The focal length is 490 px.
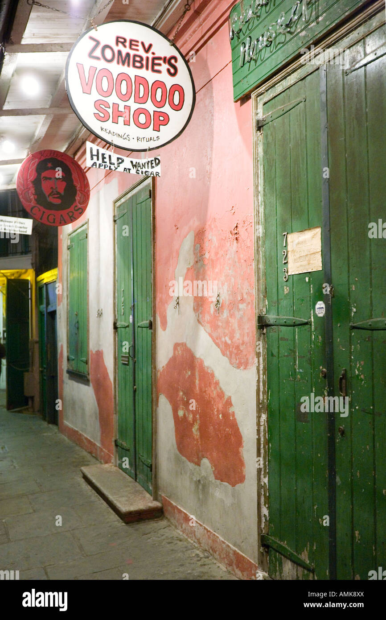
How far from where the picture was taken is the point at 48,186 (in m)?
5.92

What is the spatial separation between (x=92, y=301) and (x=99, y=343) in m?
0.68

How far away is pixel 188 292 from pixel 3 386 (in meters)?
13.9

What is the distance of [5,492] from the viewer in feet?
17.7

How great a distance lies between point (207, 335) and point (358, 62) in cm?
209

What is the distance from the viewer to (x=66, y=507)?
482 centimetres

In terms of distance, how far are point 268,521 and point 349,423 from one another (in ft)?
3.31

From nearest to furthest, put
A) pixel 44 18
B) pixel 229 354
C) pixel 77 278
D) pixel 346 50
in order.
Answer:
1. pixel 346 50
2. pixel 229 354
3. pixel 44 18
4. pixel 77 278

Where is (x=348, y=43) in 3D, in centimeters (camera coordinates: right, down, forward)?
(76, -130, 239)

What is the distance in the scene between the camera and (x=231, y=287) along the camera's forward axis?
3.43 metres

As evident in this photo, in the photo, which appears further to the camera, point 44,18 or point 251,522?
point 44,18

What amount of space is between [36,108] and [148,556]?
4.79 m

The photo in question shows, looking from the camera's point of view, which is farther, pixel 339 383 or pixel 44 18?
pixel 44 18

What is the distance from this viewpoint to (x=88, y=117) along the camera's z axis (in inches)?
120

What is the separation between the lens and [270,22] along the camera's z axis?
9.62 ft

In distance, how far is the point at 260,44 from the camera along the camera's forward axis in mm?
3045

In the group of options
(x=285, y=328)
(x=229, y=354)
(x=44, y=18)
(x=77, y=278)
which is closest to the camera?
(x=285, y=328)

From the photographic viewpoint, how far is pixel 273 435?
299 cm

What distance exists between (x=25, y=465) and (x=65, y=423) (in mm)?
1776

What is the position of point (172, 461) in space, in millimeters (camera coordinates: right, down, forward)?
(-180, 1339, 4336)

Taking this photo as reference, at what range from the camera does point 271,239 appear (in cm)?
301

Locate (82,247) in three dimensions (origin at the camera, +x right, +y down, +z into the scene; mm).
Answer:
(-1670, -944, 7387)
